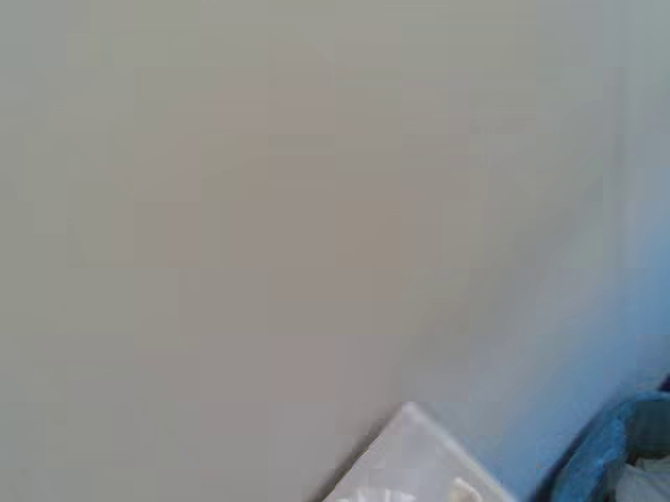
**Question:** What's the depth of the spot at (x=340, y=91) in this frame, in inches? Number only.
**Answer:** 13.5

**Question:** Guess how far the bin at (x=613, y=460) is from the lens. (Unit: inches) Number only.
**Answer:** 37.1

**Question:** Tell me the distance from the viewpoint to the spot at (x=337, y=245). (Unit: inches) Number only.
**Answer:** 15.4

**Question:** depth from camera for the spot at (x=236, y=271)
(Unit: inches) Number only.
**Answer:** 13.6

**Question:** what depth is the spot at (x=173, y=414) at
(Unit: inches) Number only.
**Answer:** 14.1

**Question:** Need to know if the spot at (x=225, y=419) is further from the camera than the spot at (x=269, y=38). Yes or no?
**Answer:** yes

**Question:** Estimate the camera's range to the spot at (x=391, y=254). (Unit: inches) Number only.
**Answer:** 17.0

